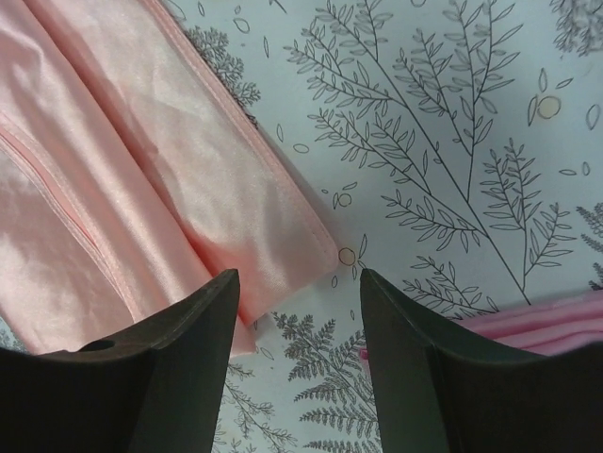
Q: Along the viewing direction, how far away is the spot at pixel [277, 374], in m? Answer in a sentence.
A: By my estimate, the spot at pixel [277, 374] is 0.204 m from the camera.
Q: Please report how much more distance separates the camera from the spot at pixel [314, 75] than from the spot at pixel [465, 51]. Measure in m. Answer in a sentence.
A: Relative to the camera, the spot at pixel [314, 75] is deeper than the spot at pixel [465, 51] by 0.021 m.
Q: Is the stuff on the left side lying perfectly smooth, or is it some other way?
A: Rumpled, with long folds
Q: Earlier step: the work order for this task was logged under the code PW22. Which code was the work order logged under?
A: Code PW22
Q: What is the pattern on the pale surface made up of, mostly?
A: Leaves
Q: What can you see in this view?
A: A pale pink cloth, a brighter pink piece of material at the right, a patterned white surface and two dark gripper fingers.
